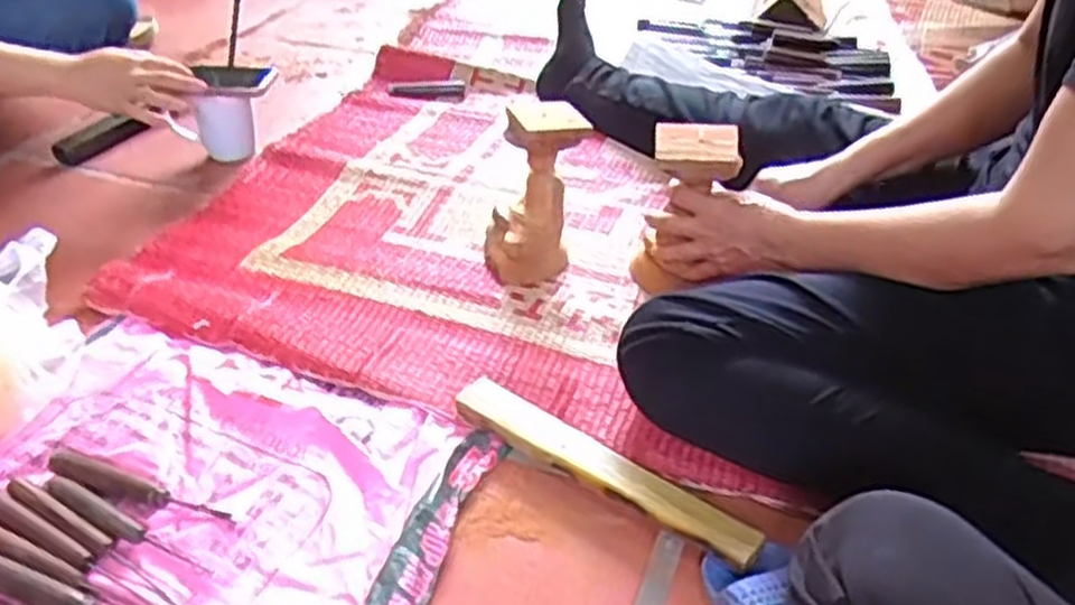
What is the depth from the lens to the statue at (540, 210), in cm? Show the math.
Edge pixels: (552, 101), (522, 287)
True size across the view ≈ 19.9 cm
Size in pixels = √((552 − 522)² + (287 − 101)²) = 188 px
Focal length ≈ 890 px
Distance from the camera = focal length × true size / size in pixels = 890 × 19.9 / 188 = 94.2 cm
